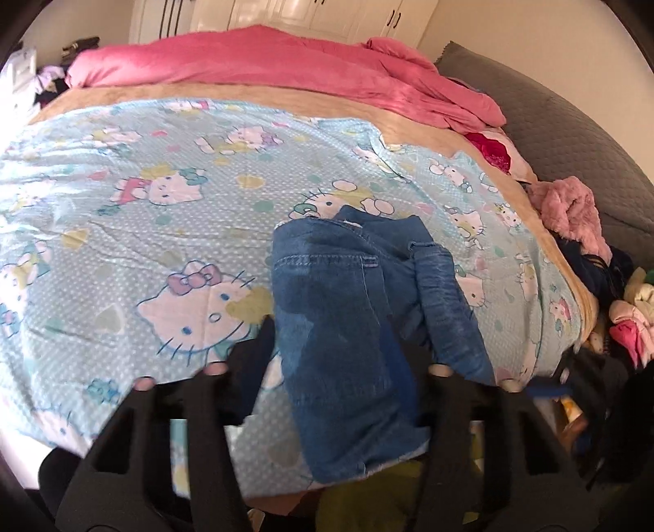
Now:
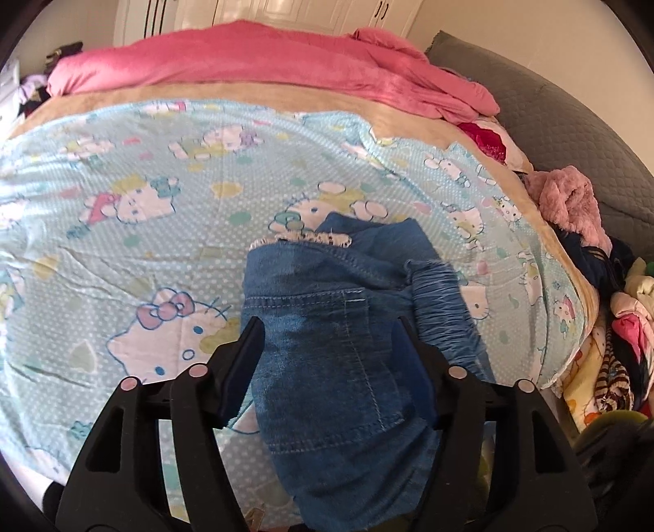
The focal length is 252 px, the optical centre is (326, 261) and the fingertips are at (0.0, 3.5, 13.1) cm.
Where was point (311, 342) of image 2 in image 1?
[333, 303]
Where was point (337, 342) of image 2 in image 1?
[355, 303]
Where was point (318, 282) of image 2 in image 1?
[340, 248]
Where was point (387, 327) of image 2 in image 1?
[396, 295]
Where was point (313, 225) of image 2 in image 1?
[328, 216]
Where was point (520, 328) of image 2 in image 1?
[515, 320]
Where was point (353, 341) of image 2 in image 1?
[370, 303]
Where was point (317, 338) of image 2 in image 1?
[338, 299]
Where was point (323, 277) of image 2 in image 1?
[344, 245]
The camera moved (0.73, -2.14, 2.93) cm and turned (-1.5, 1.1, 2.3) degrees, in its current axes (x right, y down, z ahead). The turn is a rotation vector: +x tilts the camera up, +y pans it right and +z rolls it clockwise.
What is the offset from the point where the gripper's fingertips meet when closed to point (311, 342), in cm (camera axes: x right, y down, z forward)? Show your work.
Match in image 1: (333, 303)
Lens distortion: small
With the camera's turn undone = (333, 303) rotated by (1.5, -1.1, -2.3) degrees = (330, 296)
Parallax in y = 296 - 342 = -46 px
Pixels from centre = 296 - 261 = 35 px
Depth = (focal length * move down - pixels from centre * move ahead) / parallax = (252 * (-2.14) - 35 * 2.93) / (-46) = (-539.28 - 102.55) / (-46) = -641.83 / (-46) = 14.0 cm
Right of the camera ~ -0.9 cm
Down from the camera ~ 4.7 cm
Offset = (right, down, depth) - fingertips = (-0.9, 4.7, 14.0) - (0.0, 3.5, 13.1) = (-0.9, 1.2, 0.9) cm
Would the fingertips close on that exact spot? maybe
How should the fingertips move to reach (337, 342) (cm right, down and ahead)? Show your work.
Match in image 1: (355, 303)
Lens distortion: small
With the camera's turn undone = (355, 303) rotated by (1.5, -1.1, -2.3) degrees = (352, 295)
Parallax in y = 295 - 342 = -47 px
Pixels from centre = 295 - 261 = 34 px
Depth = (focal length * move down - pixels from centre * move ahead) / parallax = (252 * (-2.14) - 34 * 2.93) / (-47) = (-539.28 - 99.62) / (-47) = -638.9 / (-47) = 13.6 cm
Right of the camera = (x - centre x) * depth / focal length = (337 - 326) * 13.6 / 252 = 0.6 cm
Down from the camera = (y - centre y) * depth / focal length = (342 - 261) * 13.6 / 252 = 4.4 cm
Offset = (right, down, depth) - fingertips = (0.6, 4.4, 13.6) - (0.0, 3.5, 13.1) = (0.6, 0.9, 0.5) cm
Would the fingertips close on that exact spot? maybe
